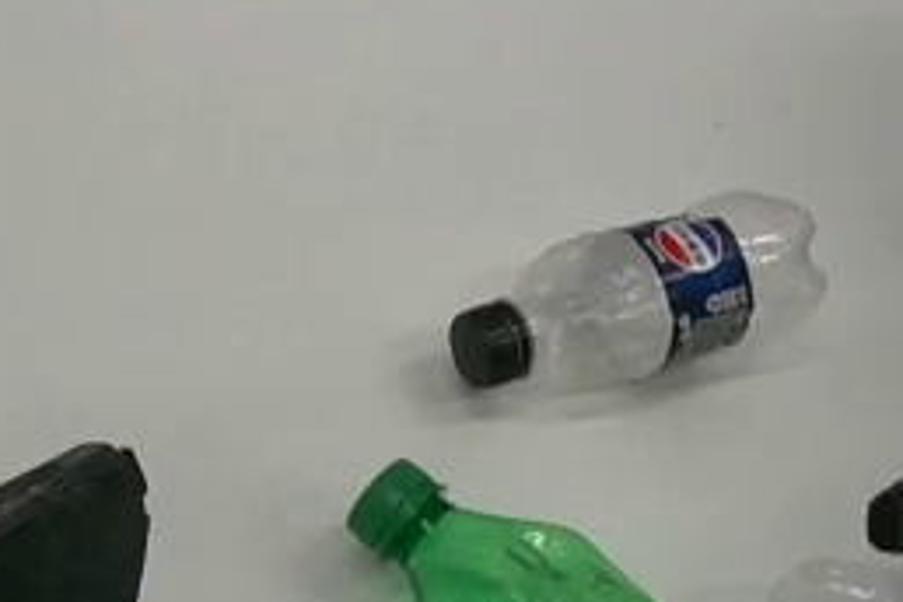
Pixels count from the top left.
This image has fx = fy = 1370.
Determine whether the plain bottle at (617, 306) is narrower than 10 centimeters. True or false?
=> True.
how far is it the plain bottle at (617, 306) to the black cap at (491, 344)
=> 4.9 centimeters.
